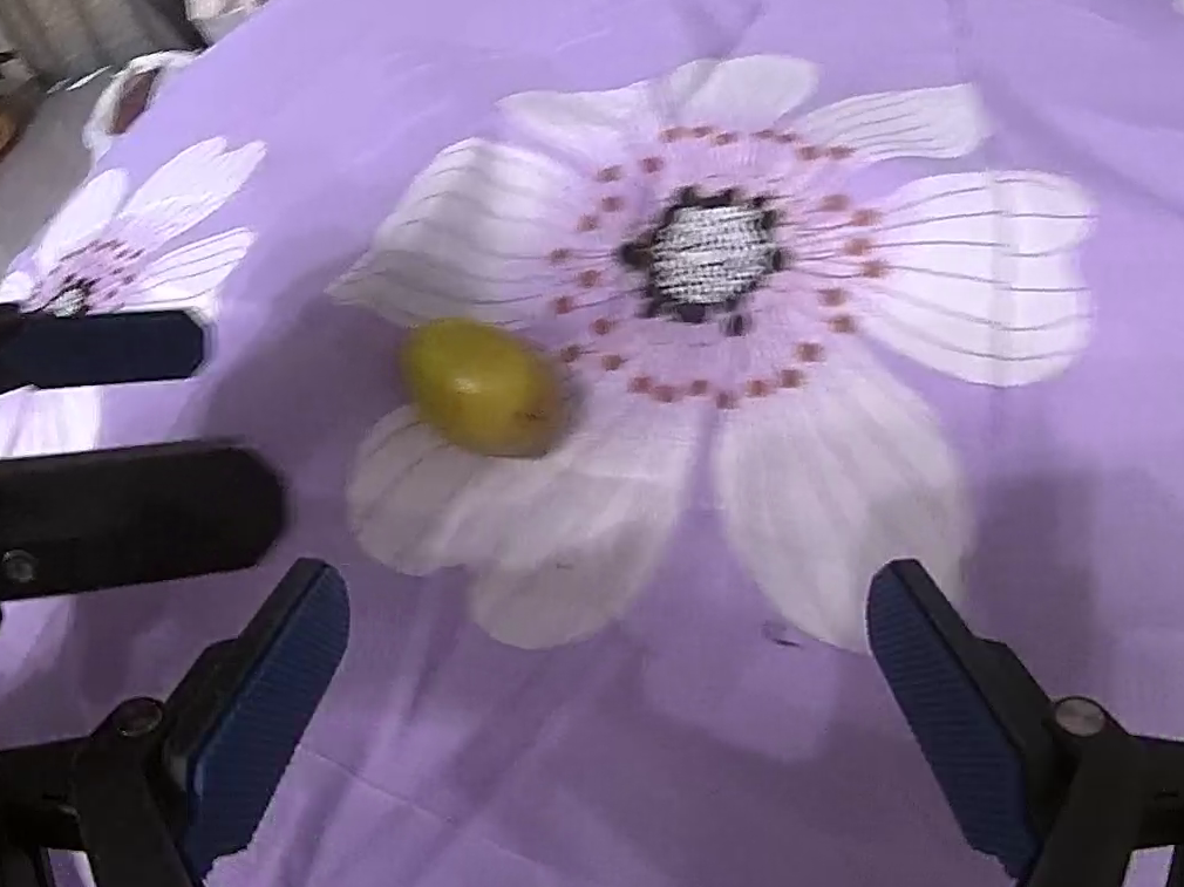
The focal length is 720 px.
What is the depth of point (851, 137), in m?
0.224
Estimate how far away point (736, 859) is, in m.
0.128
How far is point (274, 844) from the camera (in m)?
0.128
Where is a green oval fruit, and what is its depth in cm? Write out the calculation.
Location: (481, 387)
Edges: (461, 448), (506, 330)
Size in pixels = √((506 - 461)² + (448 - 330)²) = 126 px
Real size ≈ 3.5 cm
Depth = focal length × real size / size in pixels = 720 × 3.5 / 126 = 20.0 cm
